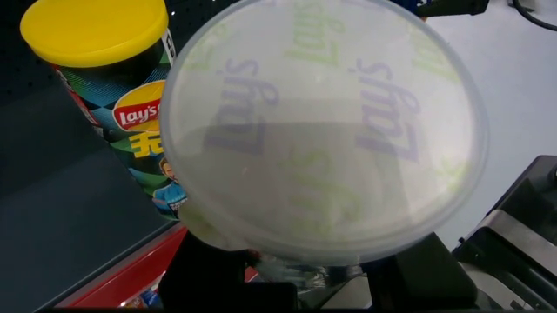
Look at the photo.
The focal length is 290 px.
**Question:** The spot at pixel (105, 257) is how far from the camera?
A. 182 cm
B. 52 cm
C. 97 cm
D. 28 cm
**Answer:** D

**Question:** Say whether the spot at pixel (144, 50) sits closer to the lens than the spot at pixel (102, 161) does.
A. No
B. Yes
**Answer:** B

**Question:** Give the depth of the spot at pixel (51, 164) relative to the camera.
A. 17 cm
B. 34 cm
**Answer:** B

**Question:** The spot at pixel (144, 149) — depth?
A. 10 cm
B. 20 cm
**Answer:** B

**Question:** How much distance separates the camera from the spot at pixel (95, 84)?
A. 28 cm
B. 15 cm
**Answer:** B

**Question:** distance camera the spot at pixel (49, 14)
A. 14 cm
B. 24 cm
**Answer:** A

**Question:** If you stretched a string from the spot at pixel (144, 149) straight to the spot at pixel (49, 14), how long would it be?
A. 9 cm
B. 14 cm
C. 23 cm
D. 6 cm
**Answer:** A

